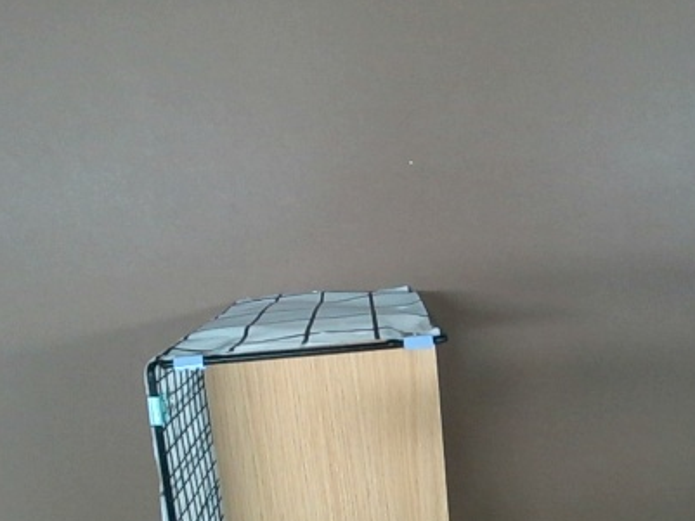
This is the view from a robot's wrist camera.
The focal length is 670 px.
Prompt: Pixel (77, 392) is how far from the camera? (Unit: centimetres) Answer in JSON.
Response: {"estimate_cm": 58.5}

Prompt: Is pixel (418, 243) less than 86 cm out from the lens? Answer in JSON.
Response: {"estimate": true}

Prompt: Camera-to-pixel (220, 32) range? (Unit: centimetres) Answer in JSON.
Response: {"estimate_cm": 56.6}

